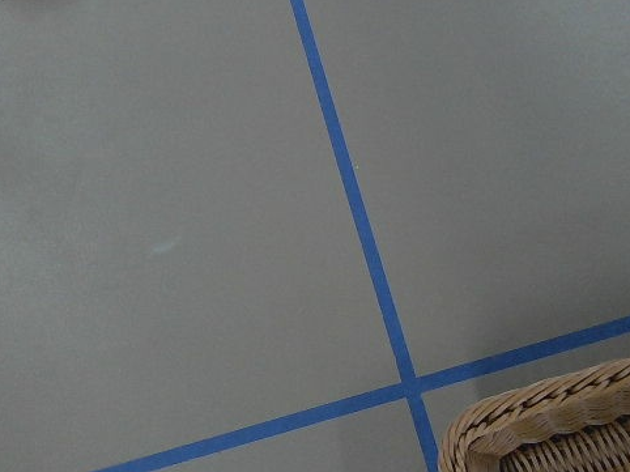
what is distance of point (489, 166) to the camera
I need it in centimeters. about 43.0 cm
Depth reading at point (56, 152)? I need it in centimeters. about 48.2 cm
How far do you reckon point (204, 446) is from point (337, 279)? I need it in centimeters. about 14.2 cm
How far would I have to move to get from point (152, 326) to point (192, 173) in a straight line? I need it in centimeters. about 11.6 cm
